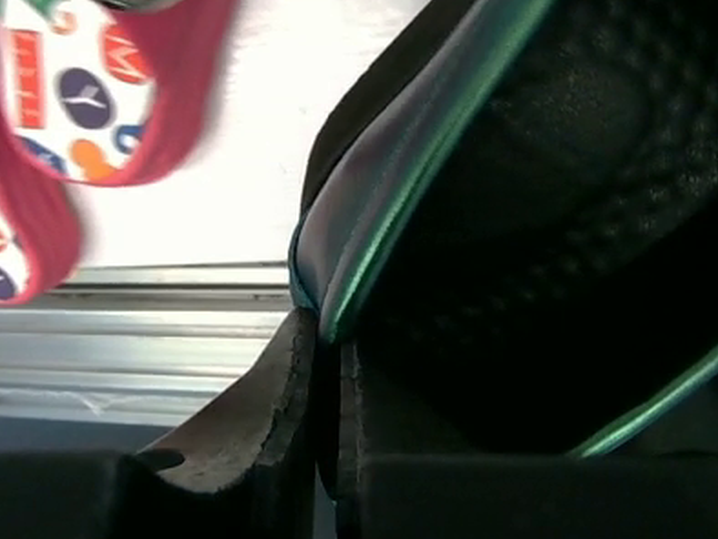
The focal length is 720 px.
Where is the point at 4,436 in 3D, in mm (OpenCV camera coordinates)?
(-245, 115, 503)

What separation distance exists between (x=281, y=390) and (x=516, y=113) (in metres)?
0.103

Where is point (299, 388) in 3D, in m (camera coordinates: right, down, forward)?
(-0.008, 0.016, 0.098)

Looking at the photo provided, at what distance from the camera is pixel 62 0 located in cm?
26.2

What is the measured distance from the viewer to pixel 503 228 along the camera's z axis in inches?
7.08

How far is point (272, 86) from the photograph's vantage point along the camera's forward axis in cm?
30.7

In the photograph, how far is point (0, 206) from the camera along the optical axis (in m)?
0.329

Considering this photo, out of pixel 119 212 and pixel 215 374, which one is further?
pixel 215 374

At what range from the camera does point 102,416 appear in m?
0.465

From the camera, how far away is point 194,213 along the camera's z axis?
0.355m

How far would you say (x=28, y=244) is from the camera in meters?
0.341

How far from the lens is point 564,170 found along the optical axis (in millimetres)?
178

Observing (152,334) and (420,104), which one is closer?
(420,104)

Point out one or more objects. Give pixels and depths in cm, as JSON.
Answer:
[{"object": "flip-flop", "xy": [121, 57], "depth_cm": 27.1}, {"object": "slip-on", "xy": [649, 148], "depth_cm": 17.6}]

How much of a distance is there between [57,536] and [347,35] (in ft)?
0.905

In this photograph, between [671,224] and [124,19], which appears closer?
[671,224]

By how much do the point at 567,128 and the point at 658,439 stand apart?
170mm

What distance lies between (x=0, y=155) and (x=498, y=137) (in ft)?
0.806
